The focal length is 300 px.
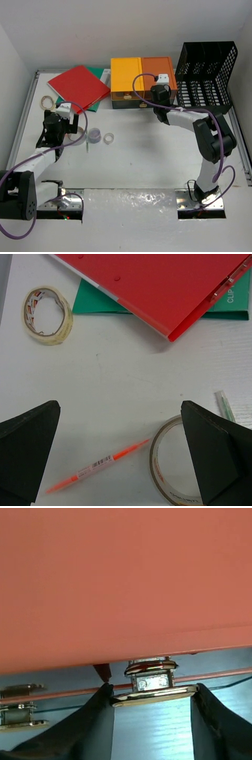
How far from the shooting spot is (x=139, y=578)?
11.1cm

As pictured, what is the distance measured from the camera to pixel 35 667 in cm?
9.9

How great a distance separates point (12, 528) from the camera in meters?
0.116

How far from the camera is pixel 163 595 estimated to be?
109mm

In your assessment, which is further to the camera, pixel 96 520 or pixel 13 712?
pixel 13 712

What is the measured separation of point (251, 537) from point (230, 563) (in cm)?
1.7

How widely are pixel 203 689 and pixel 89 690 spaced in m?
0.062

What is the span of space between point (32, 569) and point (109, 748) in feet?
0.241

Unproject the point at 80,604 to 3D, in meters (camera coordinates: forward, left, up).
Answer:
(0.107, 0.016, 0.010)

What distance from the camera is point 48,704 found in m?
0.218

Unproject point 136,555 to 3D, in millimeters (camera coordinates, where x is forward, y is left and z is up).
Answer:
(114, -4, 30)

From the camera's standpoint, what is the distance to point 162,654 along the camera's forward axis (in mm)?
101

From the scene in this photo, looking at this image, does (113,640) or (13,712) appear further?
(13,712)

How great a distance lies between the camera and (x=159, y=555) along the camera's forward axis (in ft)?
0.375

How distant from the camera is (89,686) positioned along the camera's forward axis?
154 millimetres

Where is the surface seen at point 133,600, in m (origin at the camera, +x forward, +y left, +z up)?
(0.108, -0.003, 0.012)

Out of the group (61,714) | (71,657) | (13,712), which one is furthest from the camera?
(61,714)

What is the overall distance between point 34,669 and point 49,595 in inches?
1.04

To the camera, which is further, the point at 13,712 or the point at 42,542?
the point at 13,712

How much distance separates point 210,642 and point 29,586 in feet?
0.219

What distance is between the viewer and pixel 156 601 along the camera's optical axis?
0.107 meters

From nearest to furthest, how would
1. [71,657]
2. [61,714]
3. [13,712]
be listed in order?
[71,657]
[13,712]
[61,714]

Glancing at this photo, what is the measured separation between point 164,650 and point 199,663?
3.3 centimetres
